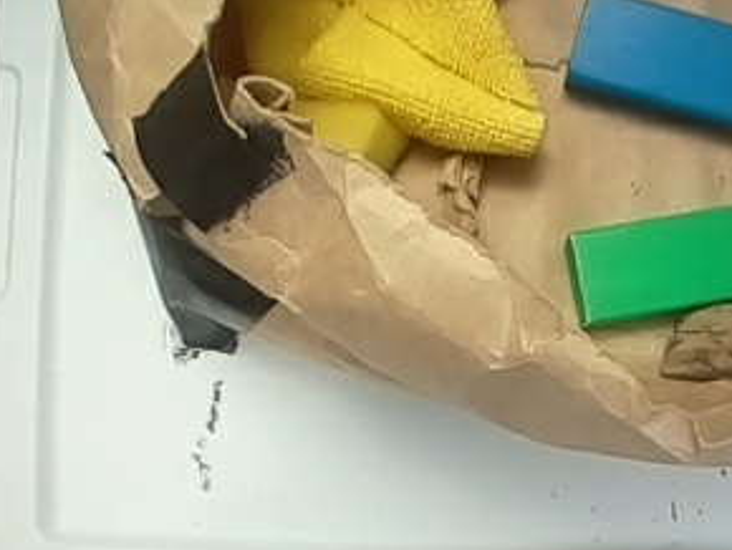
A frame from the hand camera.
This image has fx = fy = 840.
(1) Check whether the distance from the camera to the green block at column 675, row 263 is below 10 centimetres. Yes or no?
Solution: no
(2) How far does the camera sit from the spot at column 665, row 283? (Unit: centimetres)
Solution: From where the picture was taken, the spot at column 665, row 283 is about 24.8 centimetres away.
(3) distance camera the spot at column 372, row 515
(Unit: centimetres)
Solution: The distance from the camera to the spot at column 372, row 515 is 26.2 centimetres.
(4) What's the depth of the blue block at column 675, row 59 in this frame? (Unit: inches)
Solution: The blue block at column 675, row 59 sits 10.1 inches from the camera.
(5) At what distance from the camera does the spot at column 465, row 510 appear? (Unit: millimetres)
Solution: The spot at column 465, row 510 lies at roughly 258 millimetres from the camera.
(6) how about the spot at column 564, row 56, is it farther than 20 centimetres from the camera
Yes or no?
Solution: yes
